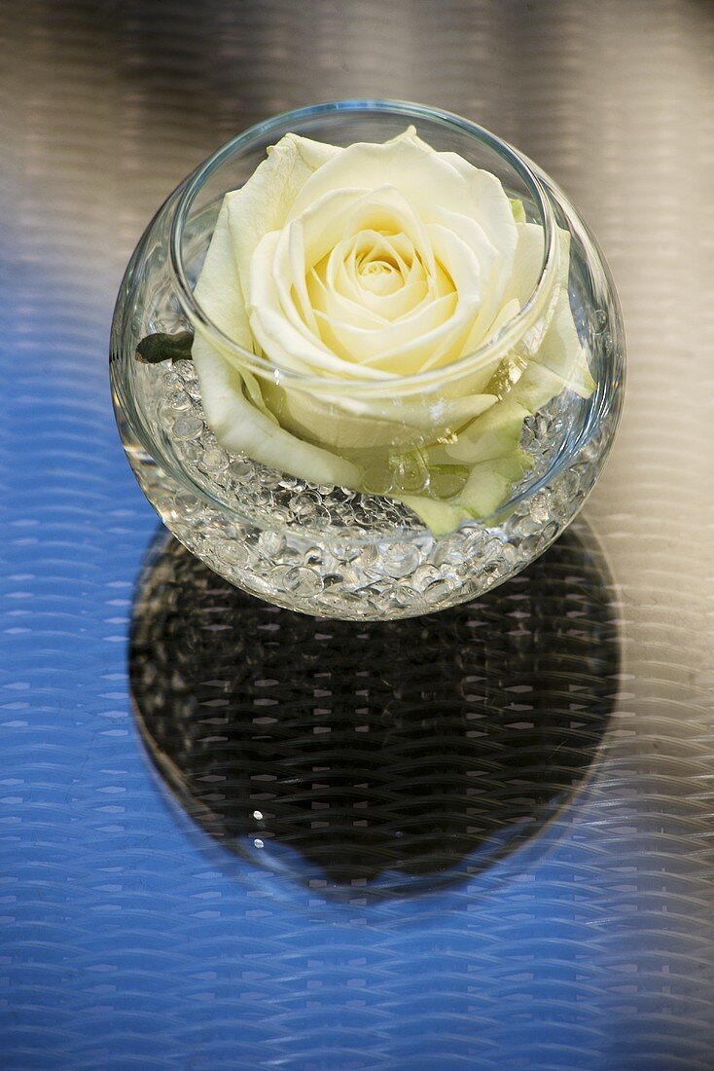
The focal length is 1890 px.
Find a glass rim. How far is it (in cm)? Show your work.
Position in the image: (386, 382)
Endpoints: (171, 240), (556, 266)
Size in the image = sqrt((556 - 171)^2 + (266 - 240)^2) = 386 px
Real size ≈ 8.7 cm
Distance from the camera = focal length * real size / size in the image = 1890 * 8.7 / 386 = 42.6 cm
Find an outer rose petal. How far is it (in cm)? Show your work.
Position in the image: (237, 387)
Endpoints: (219, 214), (294, 473)
Size in the image = sqrt((294 - 219)^2 + (473 - 214)^2) = 270 px
Real size ≈ 6.0 cm
Distance from the camera = focal length * real size / size in the image = 1890 * 6.0 / 270 = 42.0 cm
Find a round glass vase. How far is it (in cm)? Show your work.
Position in the image: (341, 521)
Endpoints: (115, 396), (620, 405)
Size in the image = sqrt((620 - 115)^2 + (405 - 396)^2) = 505 px
Real size ≈ 12.1 cm
Distance from the camera = focal length * real size / size in the image = 1890 * 12.1 / 505 = 45.3 cm
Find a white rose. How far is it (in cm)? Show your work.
Position in the image: (379, 320)
Endpoints: (244, 185), (523, 468)
Size in the image = sqrt((523 - 244)^2 + (468 - 185)^2) = 397 px
Real size ≈ 8.9 cm
Distance from the camera = focal length * real size / size in the image = 1890 * 8.9 / 397 = 42.4 cm
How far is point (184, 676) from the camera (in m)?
0.489
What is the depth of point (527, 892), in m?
0.458
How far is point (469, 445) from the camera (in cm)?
42.2
